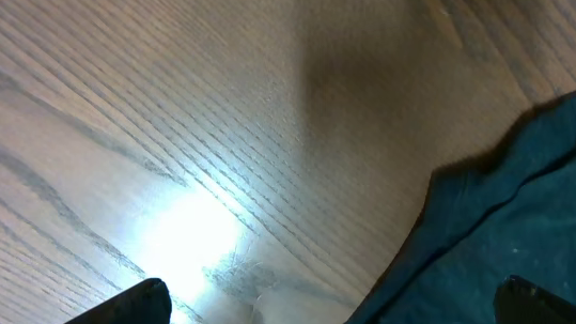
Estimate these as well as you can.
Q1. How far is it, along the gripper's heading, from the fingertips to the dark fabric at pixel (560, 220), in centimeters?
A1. 14.2 cm

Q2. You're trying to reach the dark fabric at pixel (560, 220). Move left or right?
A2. right

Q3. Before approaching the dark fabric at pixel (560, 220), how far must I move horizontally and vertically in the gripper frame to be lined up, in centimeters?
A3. right by 16.7 cm; down by 7.1 cm

